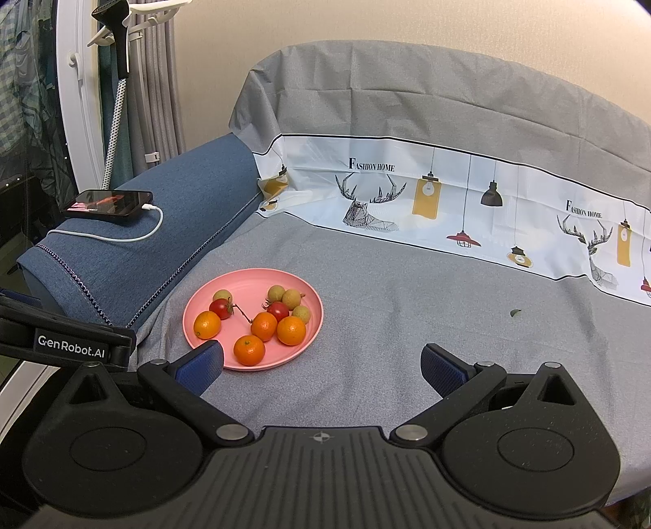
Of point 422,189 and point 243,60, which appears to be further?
point 243,60

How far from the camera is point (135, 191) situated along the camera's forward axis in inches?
15.80

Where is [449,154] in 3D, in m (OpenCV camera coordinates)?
(0.307, -0.289, 0.657)

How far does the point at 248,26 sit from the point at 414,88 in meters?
0.61

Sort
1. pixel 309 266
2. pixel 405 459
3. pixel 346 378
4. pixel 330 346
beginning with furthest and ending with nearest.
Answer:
pixel 309 266 → pixel 330 346 → pixel 346 378 → pixel 405 459

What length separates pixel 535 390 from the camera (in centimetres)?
6.3

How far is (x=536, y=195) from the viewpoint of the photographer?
24.39 inches

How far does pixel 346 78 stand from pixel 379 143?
0.19m

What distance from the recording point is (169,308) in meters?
0.40

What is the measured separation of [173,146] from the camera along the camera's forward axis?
986 millimetres

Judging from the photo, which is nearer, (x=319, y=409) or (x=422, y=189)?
(x=319, y=409)

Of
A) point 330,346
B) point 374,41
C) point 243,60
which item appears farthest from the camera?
point 243,60

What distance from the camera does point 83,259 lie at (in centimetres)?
29.9

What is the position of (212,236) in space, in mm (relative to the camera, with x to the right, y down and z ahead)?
(-213, -70, 557)

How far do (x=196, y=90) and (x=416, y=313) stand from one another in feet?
3.51

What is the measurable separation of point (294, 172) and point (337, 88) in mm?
250

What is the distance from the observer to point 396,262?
56.3 centimetres

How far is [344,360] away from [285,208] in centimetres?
43.0

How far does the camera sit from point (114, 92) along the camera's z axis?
0.66 m

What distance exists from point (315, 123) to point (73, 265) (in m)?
0.63

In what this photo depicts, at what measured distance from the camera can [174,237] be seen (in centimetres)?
44.4

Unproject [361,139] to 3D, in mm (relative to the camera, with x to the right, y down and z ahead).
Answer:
(95, -330, 703)

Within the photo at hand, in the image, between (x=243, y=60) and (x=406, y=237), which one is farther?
(x=243, y=60)
